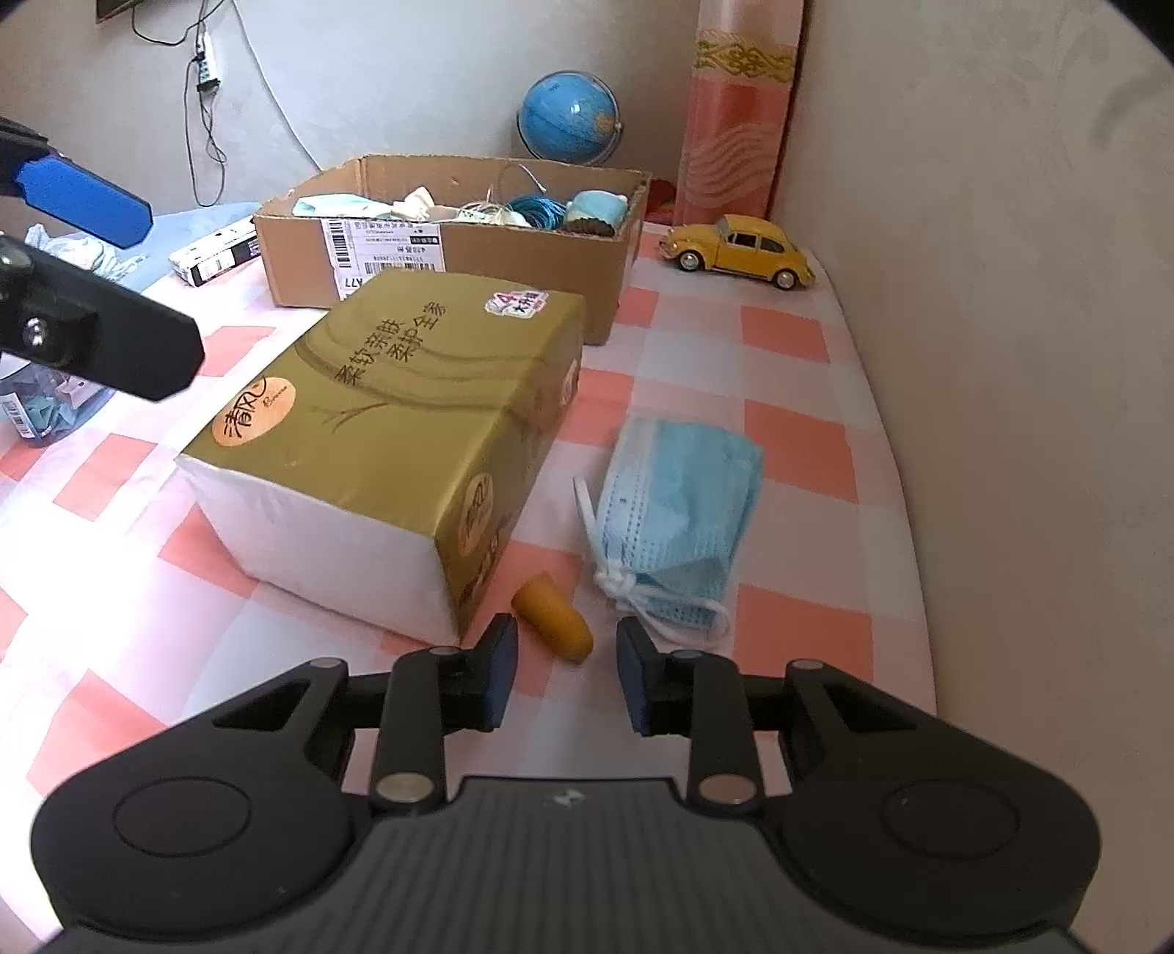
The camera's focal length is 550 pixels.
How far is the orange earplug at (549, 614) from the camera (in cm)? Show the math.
Actual size ≈ 2.9 cm
Opposite edges: (525, 584), (584, 658)
Apparent size = √((584 - 525)² + (658 - 584)²) = 95 px
Distance from the camera = focal length × actual size / apparent size = 550 × 2.9 / 95 = 16.8 cm
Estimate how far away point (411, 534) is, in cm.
12.4
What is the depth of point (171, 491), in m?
0.201
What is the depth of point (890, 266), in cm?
27.6
